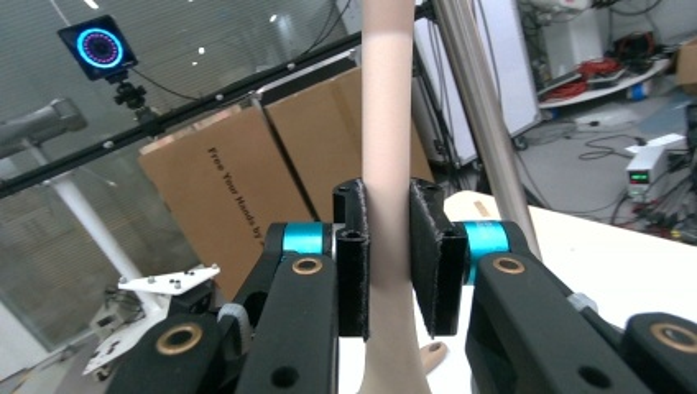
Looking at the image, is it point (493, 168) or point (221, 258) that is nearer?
point (493, 168)

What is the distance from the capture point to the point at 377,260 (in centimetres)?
9.6

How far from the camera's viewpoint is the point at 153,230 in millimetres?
2672

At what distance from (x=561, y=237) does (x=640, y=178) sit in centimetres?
128.9

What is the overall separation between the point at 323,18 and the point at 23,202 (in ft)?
7.980

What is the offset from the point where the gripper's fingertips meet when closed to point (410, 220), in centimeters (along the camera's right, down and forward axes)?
(0.8, 0.0, -1.5)

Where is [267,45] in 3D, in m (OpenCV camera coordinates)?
(-0.632, -1.164, 2.738)

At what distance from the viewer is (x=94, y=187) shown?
2.487m

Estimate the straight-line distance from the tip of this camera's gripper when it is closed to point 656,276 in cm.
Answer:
38.1

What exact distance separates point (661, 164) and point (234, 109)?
2.072 metres

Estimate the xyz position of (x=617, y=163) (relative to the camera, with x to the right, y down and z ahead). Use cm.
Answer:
(135.6, -16.6, 179.1)

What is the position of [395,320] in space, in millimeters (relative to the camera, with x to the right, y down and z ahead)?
(12, 34, 96)

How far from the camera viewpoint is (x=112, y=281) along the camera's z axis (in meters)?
2.497

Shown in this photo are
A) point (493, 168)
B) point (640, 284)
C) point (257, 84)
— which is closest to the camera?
point (493, 168)

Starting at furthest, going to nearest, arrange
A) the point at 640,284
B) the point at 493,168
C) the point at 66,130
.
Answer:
the point at 66,130
the point at 640,284
the point at 493,168

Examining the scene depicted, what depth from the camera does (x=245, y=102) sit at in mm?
2097

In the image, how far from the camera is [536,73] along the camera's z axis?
283.7 centimetres

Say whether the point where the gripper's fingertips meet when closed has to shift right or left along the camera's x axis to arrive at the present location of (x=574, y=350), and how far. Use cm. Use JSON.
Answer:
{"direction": "right", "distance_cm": 2.2}

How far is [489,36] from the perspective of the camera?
2.233 metres

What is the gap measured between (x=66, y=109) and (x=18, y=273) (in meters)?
1.441

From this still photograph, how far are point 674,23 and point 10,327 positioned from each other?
489.6cm

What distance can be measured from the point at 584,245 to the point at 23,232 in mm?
2997

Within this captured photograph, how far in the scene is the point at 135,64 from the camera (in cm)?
95.4

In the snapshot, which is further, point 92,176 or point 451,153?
point 92,176

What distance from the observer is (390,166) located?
0.309 ft

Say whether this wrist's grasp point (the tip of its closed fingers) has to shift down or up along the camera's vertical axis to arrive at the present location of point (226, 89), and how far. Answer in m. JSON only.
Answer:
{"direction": "up", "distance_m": 0.342}

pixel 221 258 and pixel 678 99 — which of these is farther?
pixel 678 99
